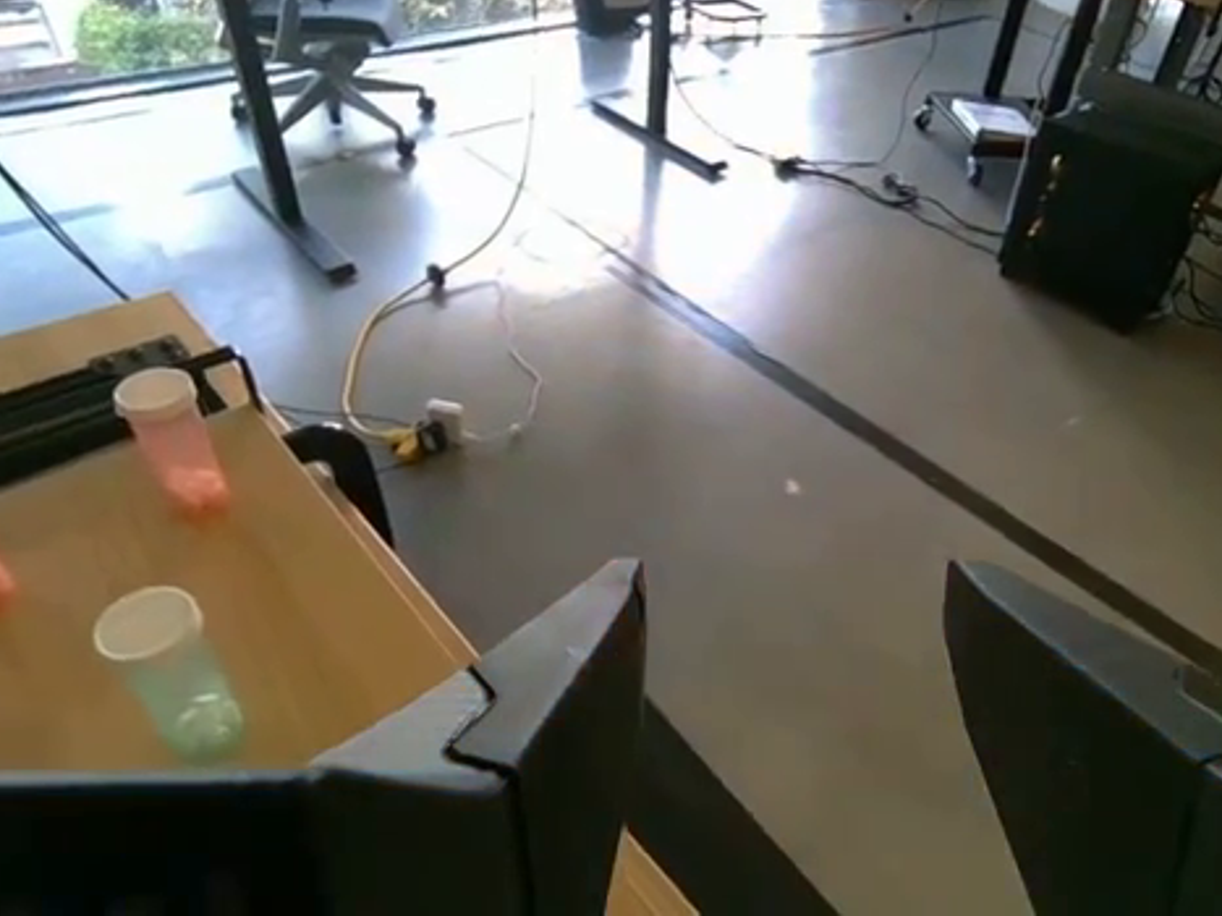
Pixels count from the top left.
Actual length of the pink bottle near (x=155, y=401), please.
2.5 inches
How broad is the pink bottle near (x=155, y=401)?
1.0 inches
